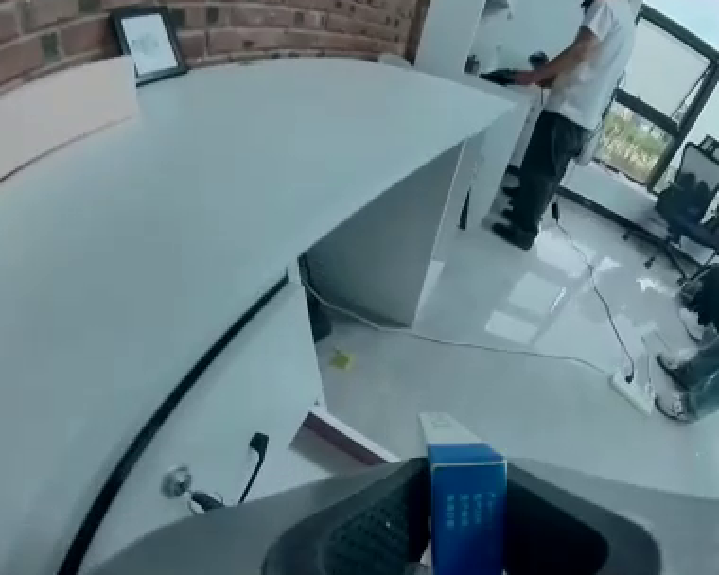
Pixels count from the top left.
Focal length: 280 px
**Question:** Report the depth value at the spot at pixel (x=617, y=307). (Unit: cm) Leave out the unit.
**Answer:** 113.6

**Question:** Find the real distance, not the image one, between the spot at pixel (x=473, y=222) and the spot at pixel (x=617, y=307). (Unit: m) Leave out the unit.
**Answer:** 0.966

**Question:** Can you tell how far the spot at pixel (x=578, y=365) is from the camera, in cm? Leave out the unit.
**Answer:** 87.7

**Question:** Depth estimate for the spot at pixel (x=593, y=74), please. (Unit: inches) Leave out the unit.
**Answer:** 32.7

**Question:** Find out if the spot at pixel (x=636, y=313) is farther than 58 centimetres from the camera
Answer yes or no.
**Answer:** yes

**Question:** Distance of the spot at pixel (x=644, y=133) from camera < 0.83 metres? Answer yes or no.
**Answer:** no

